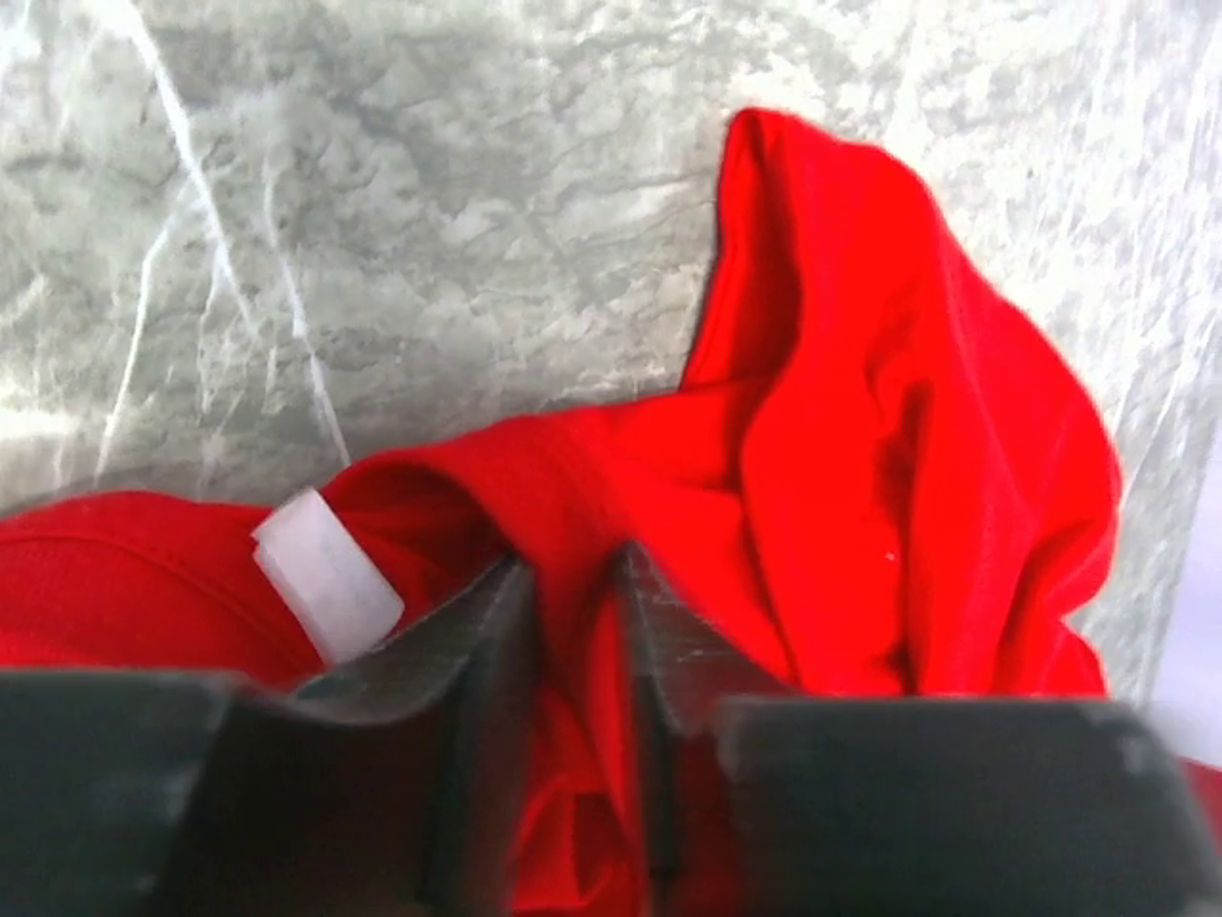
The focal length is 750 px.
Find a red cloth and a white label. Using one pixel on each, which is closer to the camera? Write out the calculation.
Red cloth: pixel (871, 482), depth ≈ 19.6 cm
White label: pixel (316, 564), depth ≈ 11.7 cm
Compare the depths: 11.7 < 19.6
Closer to the camera: white label
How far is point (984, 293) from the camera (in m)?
0.21
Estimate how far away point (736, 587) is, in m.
0.17
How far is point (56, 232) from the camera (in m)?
0.10
